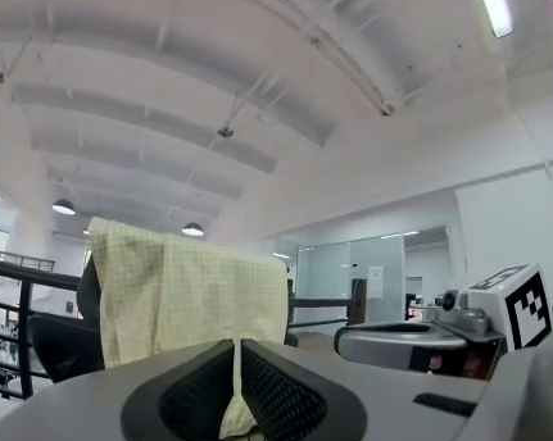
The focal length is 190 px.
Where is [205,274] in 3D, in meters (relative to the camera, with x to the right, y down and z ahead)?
(-0.066, 0.052, 0.171)

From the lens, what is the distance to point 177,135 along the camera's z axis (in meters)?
3.08

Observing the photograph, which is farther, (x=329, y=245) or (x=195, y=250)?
(x=329, y=245)

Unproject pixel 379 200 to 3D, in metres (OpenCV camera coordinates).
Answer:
(1.308, -0.267, 2.438)

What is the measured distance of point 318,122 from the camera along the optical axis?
300.3 cm

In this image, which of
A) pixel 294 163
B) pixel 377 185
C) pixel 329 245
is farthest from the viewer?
pixel 329 245

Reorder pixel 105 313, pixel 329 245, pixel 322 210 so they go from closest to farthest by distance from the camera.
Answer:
1. pixel 105 313
2. pixel 322 210
3. pixel 329 245

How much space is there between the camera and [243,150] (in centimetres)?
368.6

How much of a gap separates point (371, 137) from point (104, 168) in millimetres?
5164

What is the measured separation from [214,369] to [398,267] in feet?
14.83

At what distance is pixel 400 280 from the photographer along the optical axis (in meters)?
3.61

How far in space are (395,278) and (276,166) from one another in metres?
3.38

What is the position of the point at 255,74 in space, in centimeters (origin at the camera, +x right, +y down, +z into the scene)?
(-19.5, -192.1, 228.9)

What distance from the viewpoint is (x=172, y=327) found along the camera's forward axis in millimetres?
138

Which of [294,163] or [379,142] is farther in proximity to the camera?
[294,163]

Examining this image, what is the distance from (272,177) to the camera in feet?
13.77

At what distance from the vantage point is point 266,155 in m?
3.85

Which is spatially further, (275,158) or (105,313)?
(275,158)

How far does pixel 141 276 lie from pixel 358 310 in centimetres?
255.0

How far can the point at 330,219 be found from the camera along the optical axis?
3.02 meters

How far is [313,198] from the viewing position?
3.27m

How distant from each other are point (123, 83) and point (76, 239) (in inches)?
196.72

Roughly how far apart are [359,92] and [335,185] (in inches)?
53.14
